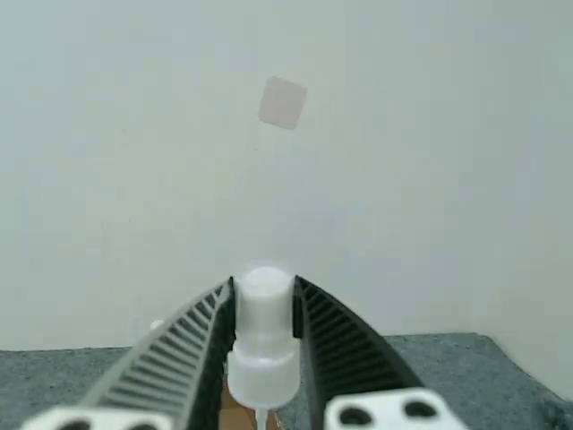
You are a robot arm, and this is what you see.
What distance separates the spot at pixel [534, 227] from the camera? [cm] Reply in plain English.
The spot at pixel [534, 227] sits 71.3 cm from the camera.
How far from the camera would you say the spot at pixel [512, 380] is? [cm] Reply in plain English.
The distance between the lens and the spot at pixel [512, 380] is 65.6 cm.
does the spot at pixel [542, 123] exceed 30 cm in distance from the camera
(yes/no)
yes
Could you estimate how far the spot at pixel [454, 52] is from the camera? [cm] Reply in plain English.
The camera is separated from the spot at pixel [454, 52] by 54.5 cm.
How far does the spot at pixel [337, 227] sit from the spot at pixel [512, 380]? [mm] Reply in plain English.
Taking depth into account, the spot at pixel [512, 380] and the spot at pixel [337, 227] are 384 mm apart.
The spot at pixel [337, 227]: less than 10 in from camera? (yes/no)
no
